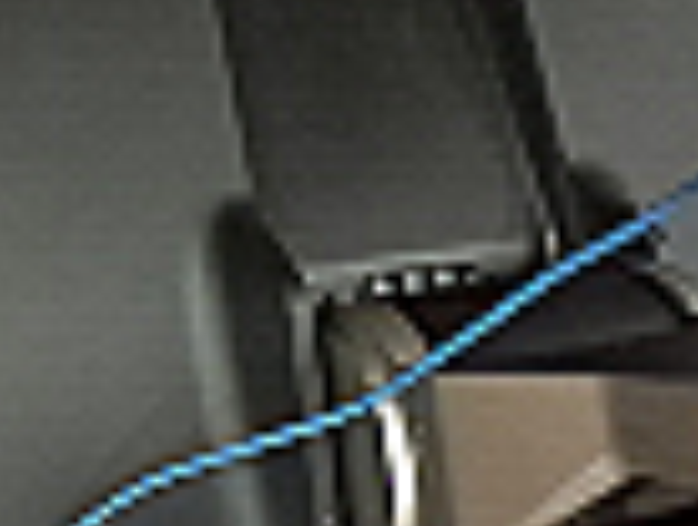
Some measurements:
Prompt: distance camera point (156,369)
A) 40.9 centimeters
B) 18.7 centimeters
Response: A

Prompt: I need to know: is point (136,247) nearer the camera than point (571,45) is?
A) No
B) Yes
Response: B

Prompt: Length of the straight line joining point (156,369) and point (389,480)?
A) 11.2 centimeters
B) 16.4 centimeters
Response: A

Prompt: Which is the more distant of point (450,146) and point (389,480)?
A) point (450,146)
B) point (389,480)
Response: A

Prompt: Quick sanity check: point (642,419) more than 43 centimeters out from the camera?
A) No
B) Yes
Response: A

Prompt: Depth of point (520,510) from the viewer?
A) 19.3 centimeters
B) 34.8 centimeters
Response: B

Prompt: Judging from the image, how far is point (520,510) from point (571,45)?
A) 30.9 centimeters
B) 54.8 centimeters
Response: A

